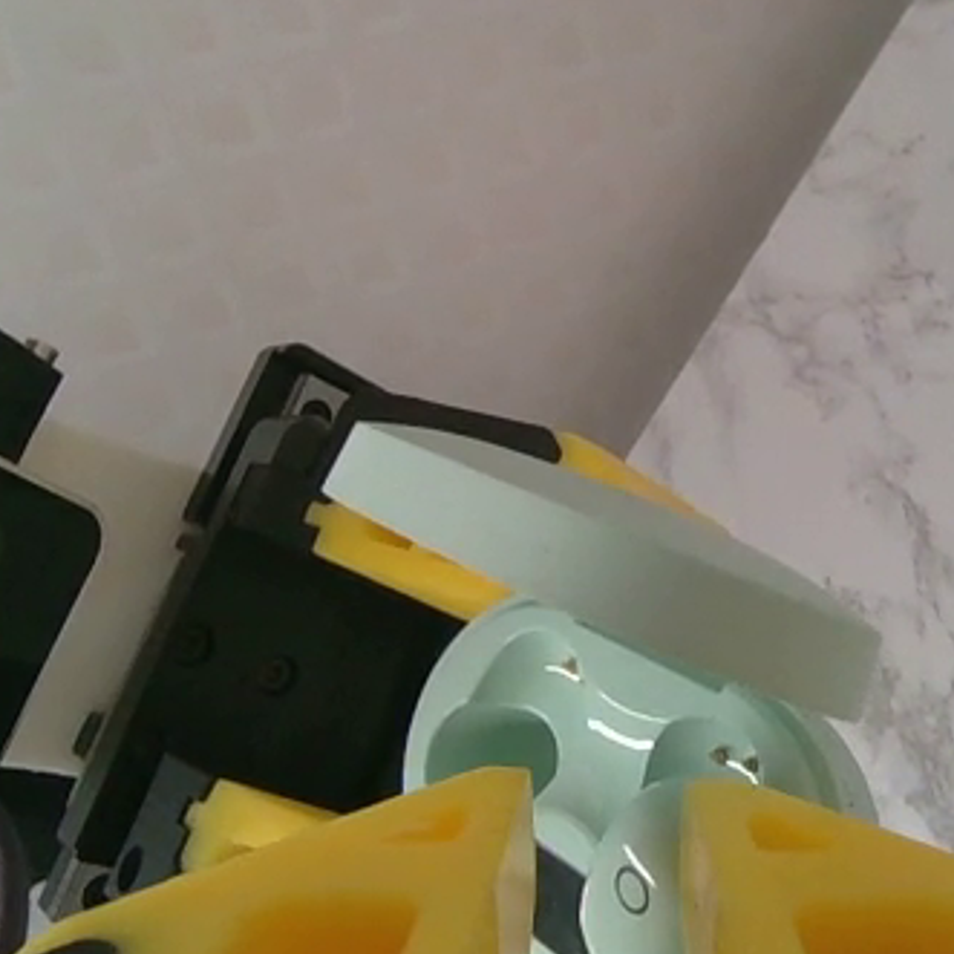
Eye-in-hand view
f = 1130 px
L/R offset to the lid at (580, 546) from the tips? Left: 3 mm.
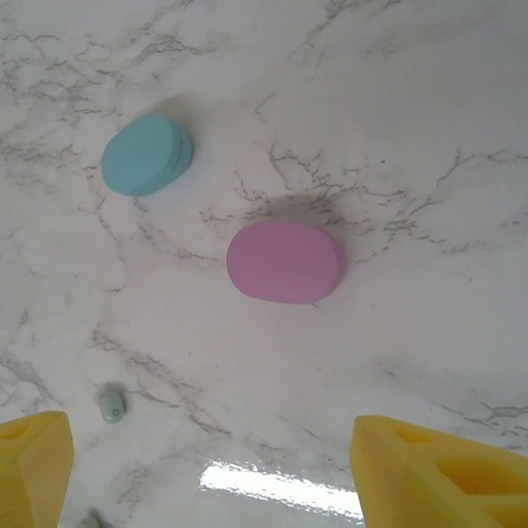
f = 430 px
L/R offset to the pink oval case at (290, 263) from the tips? Right: 38 mm.
